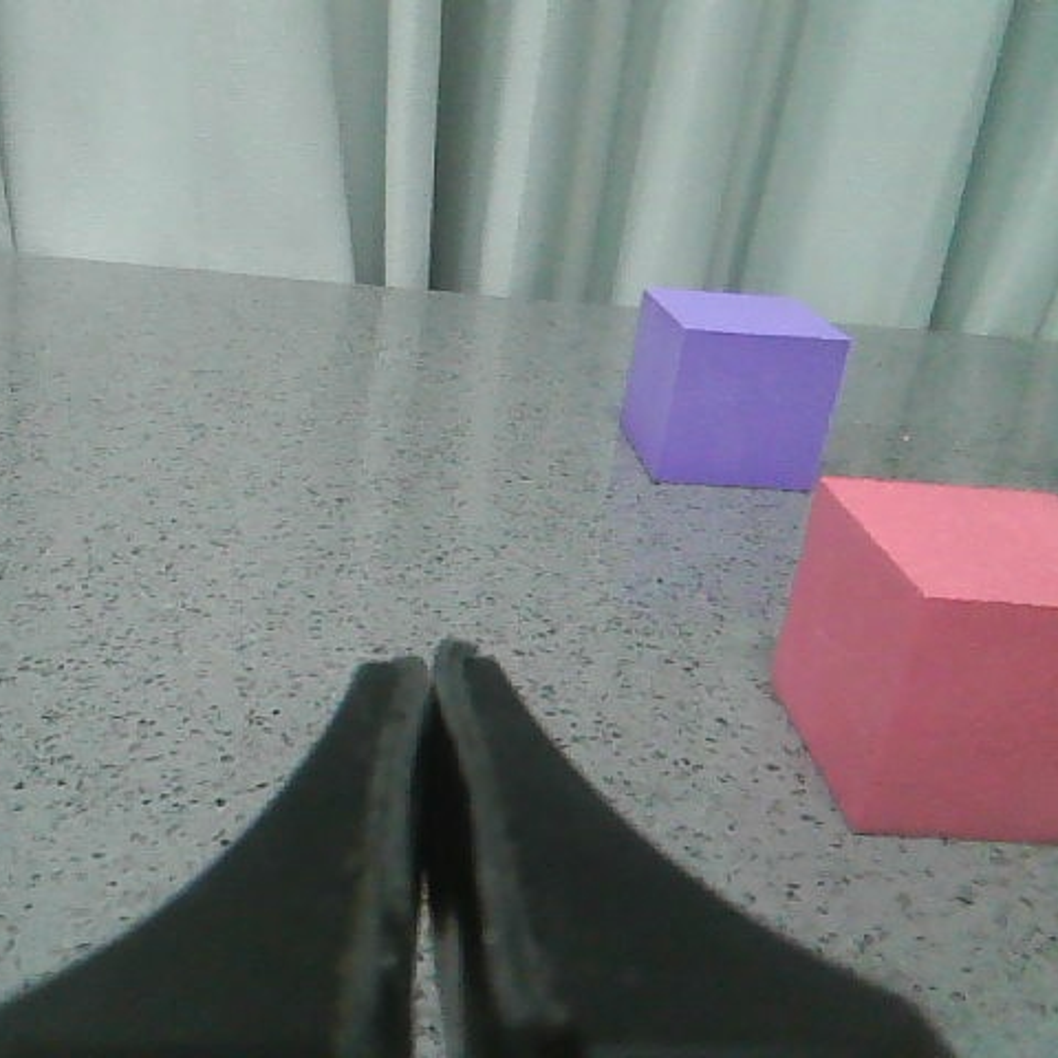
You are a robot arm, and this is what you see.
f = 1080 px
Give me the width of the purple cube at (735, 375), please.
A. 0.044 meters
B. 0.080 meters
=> B
